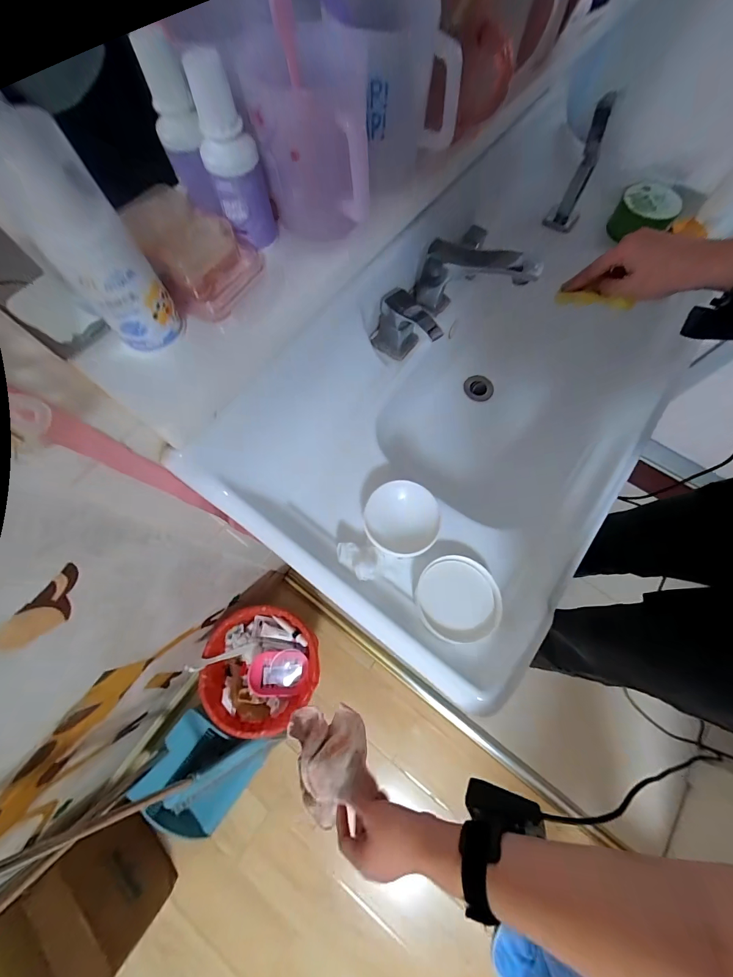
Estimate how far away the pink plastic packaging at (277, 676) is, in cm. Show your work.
Endpoints: (246, 673), (306, 673)
Physical size ~ 16.0 cm
Size in pixels = 306 - 246 = 60 px
Focal length ~ 340 px
Depth = focal length * physical size / size in pixels = 340 * 16.0 / 60 = 90.7 cm
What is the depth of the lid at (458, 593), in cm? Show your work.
Endpoints: (457, 554), (457, 643)
Physical size ~ 11.2 cm
Size in pixels = 643 - 554 = 89 px
Depth = focal length * physical size / size in pixels = 340 * 11.2 / 89 = 42.8 cm
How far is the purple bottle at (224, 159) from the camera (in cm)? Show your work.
Endpoints: (193, 45), (261, 249)
Physical size ~ 14.7 cm
Size in pixels = sqrt((261 - 193)**2 + (249 - 45)**2) = 215 px
Depth = focal length * physical size / size in pixels = 340 * 14.7 / 215 = 23.2 cm
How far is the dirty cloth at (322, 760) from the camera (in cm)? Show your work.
Endpoints: (302, 708), (331, 828)
Physical size ~ 16.2 cm
Size in pixels = sqrt((331 - 302)**2 + (828 - 708)**2) = 123 px
Depth = focal length * physical size / size in pixels = 340 * 16.2 / 123 = 44.8 cm
